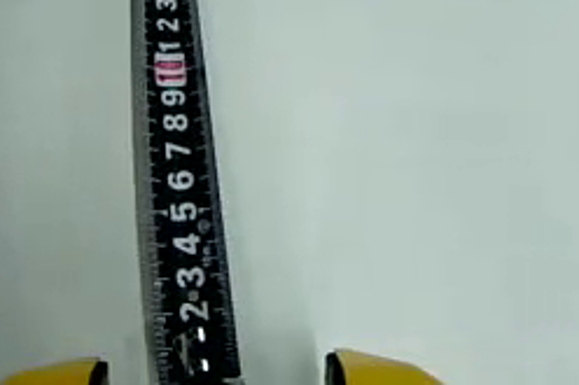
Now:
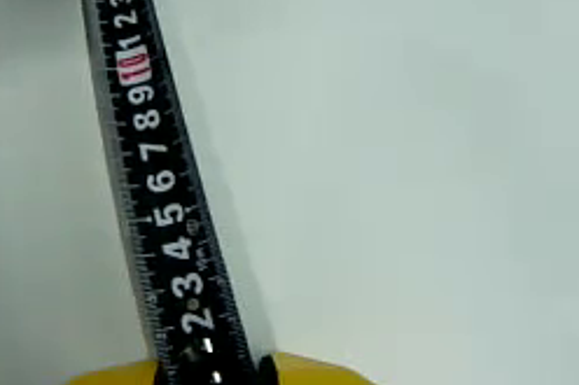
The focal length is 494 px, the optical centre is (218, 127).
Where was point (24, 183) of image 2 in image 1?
[61, 4]
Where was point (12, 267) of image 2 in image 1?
[38, 60]
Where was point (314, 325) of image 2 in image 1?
[269, 124]
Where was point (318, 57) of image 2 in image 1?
out of view
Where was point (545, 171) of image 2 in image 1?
[478, 57]
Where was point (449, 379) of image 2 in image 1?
[378, 191]
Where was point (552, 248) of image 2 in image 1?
[479, 113]
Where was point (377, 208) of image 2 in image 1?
[331, 51]
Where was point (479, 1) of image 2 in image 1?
out of view
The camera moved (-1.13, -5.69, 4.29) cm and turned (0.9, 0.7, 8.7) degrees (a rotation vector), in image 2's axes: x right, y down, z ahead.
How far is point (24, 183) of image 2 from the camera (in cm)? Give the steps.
In image 1: (61, 4)
Lens distortion: too large to triangulate
Depth: about 15.5 cm
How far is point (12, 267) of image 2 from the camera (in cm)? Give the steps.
In image 1: (38, 60)
Lens distortion: too large to triangulate
Depth: about 14.3 cm
